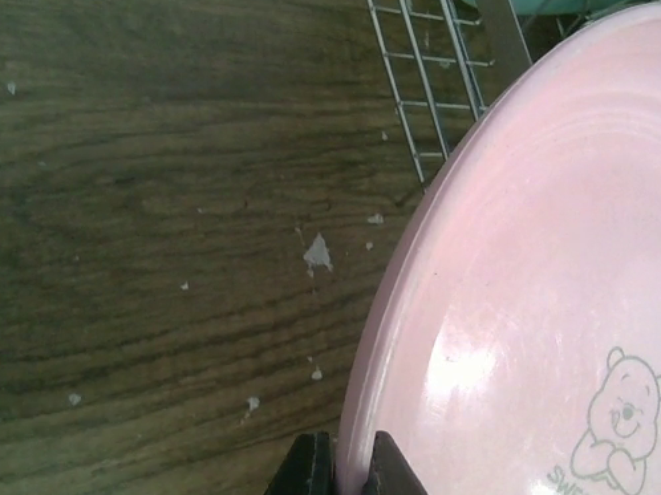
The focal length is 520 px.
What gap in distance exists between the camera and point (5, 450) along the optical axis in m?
0.172

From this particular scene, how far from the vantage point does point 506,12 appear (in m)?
0.196

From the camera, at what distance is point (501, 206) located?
0.113 metres

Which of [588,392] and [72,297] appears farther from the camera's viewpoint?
[72,297]

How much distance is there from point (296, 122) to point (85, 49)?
3.98 inches

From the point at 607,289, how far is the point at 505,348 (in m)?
0.038

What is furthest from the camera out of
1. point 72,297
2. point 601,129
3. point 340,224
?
point 340,224

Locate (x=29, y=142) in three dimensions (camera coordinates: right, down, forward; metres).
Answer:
(-0.118, -0.041, 0.207)

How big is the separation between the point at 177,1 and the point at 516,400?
24.2 centimetres

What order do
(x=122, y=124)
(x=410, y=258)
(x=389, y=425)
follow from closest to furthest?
(x=410, y=258)
(x=389, y=425)
(x=122, y=124)

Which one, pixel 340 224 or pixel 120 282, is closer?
pixel 120 282

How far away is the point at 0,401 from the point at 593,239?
0.193 m

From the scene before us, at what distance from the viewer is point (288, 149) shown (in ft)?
0.874

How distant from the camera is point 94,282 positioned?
0.665ft

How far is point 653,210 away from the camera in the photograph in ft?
0.454

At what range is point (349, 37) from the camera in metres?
0.312

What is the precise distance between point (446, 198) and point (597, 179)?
0.067 metres

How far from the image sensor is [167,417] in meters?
0.200

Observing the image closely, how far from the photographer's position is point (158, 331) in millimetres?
208

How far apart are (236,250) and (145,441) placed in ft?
0.288

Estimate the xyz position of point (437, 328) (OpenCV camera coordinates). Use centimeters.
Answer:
(2.2, 1.7, 10.7)

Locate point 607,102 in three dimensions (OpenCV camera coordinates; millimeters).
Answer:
(64, -34, 121)

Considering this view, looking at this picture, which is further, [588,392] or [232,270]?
[232,270]
